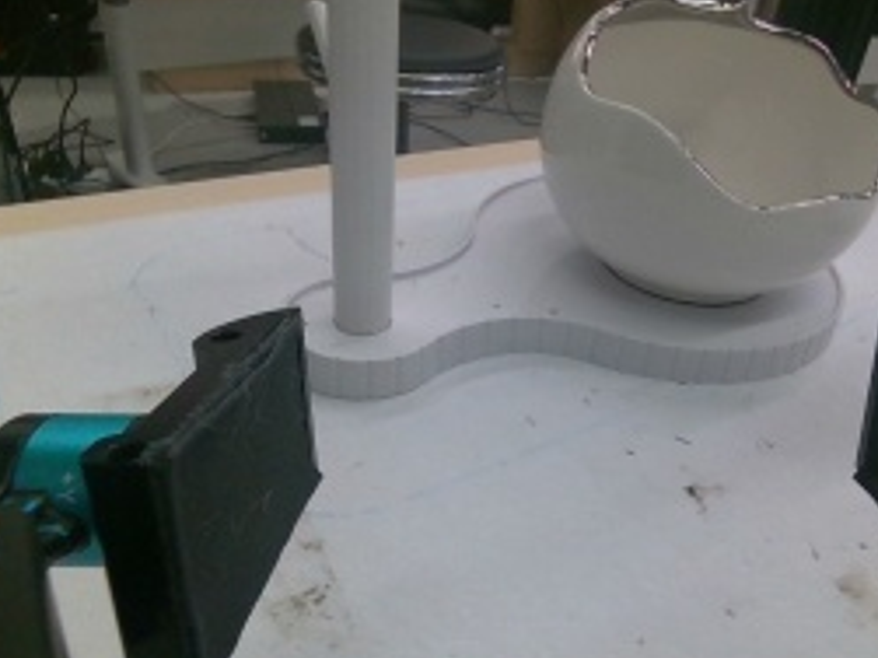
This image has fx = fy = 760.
Planning a pinch grasp on the white bowl: how wide is it? Round it. 12 centimeters
the white pole @ [358, 40] or the white bowl nearer to camera The white pole
